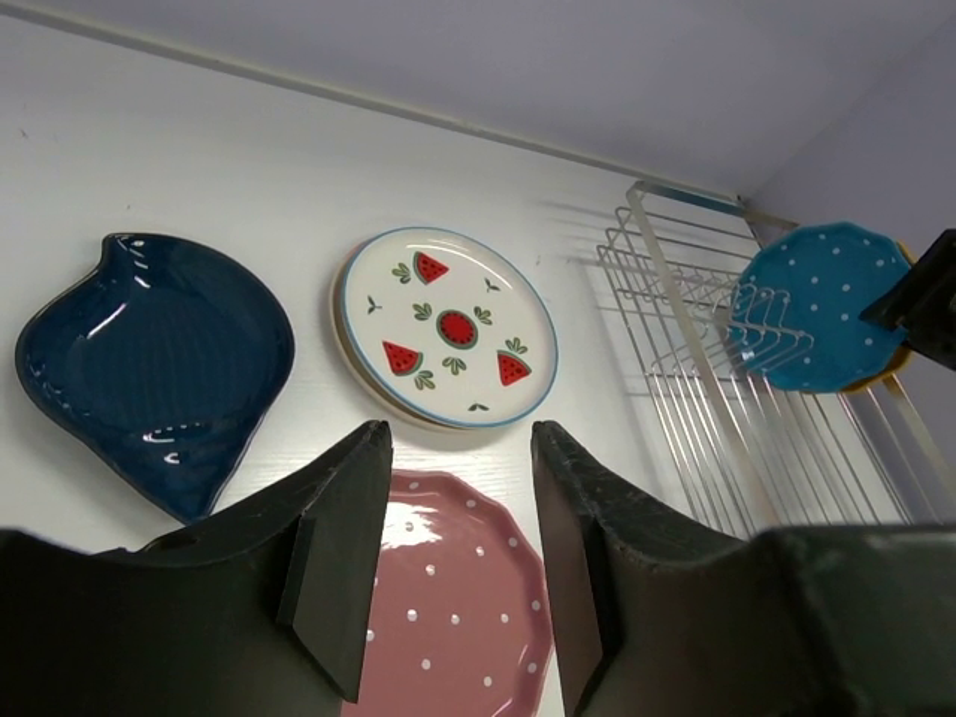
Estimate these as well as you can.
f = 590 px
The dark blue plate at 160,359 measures 145 mm across.
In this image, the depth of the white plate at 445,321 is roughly 515 mm.
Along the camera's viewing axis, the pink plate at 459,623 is 397 mm out.
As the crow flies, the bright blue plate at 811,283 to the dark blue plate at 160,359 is 653 mm.
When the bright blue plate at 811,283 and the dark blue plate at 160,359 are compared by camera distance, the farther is the bright blue plate.
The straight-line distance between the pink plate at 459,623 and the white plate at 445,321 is 245 mm.
